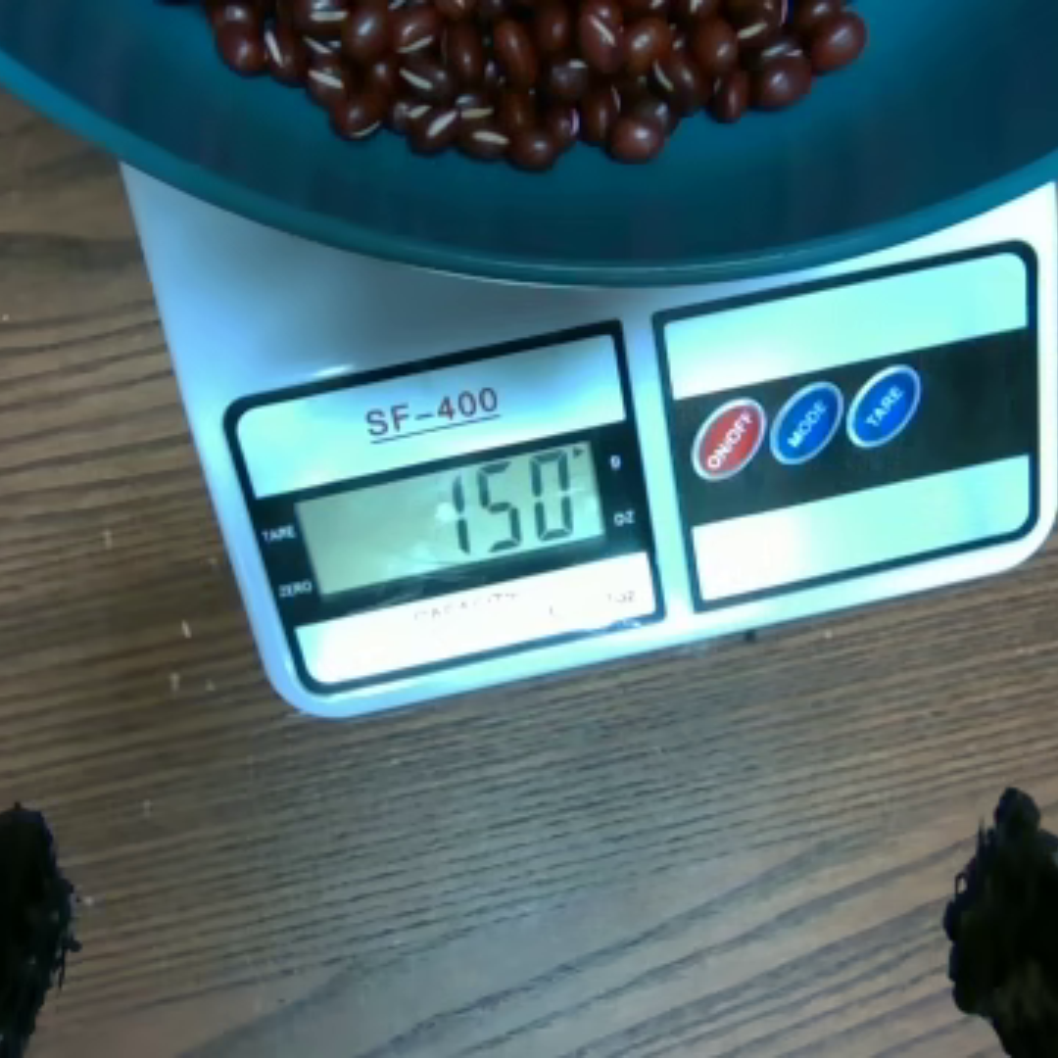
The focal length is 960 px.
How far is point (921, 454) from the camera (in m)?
0.176
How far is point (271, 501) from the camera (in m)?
0.167
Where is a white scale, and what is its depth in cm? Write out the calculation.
Position in the image: (551, 480)
Endpoints: (196, 443), (1057, 457)
Size in the image = √((1057 − 196)² + (457 − 443)²) = 861 px
Physical size ≈ 15.7 cm
Depth = focal length × physical size / size in the image = 960 × 15.7 / 861 = 17.5 cm
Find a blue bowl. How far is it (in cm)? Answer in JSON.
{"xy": [994, 89], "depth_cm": 10.4}
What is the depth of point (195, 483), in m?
0.183
